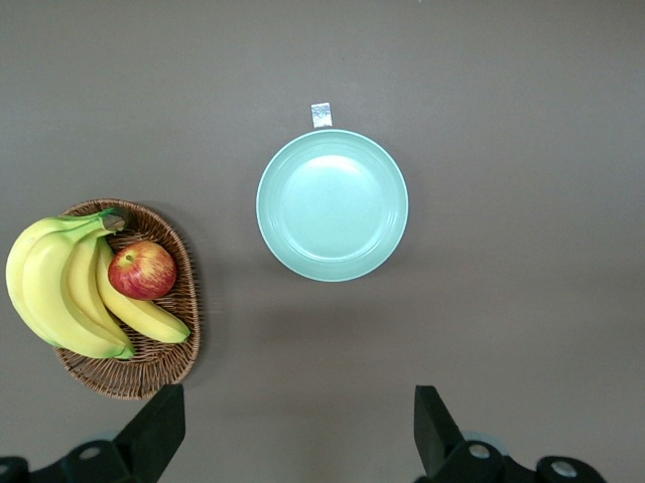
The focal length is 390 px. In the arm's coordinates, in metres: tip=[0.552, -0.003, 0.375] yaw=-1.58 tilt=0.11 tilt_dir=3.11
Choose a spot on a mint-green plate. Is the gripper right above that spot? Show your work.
Mint-green plate: pixel (333, 193)
Going straight down, the gripper lands at: (318, 237)
Offset right in the picture ≈ 0.020 m
Offset up in the picture ≈ 0.059 m
Picture right, in the arm's axes = (cos(yaw), sin(yaw)) = (cos(-1.58), sin(-1.58)) = (-0.009, -1.000)
Picture up, in the arm's axes = (-sin(yaw), cos(yaw)) = (1.000, -0.009)
Move = offset right · picture right + offset up · picture up = 0.020 · (-0.009, -1.000) + 0.059 · (1.000, -0.009) = (0.059, -0.021) m
Goal = tip + move = (0.552, -0.003) + (0.059, -0.021) = (0.611, -0.024) m
Length of the move = √(0.059² + (-0.021)²) = 0.063 m
Lined up (within 0.02 m)? 0.063 ≥ 0.02, so no
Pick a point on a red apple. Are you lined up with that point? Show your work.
Red apple: pixel (142, 272)
Going straight down, the gripper lands at: (318, 237)
Offset right in the picture ≈ -0.217 m
Offset up in the picture ≈ -0.029 m
Picture right, in the arm's axes = (cos(yaw), sin(yaw)) = (cos(-1.58), sin(-1.58)) = (-0.009, -1.000)
Picture up, in the arm's axes = (-sin(yaw), cos(yaw)) = (1.000, -0.009)
Move = offset right · picture right + offset up · picture up = -0.217 · (-0.009, -1.000) + (-0.029) · (1.000, -0.009) = (-0.027, 0.217) m
Goal = tip + move = (0.552, -0.003) + (-0.027, 0.217) = (0.525, 0.214) m
Length of the move = √((-0.027)² + 0.217²) = 0.219 m
Lined up (within 0.02 m)? 0.219 ≥ 0.02, so no
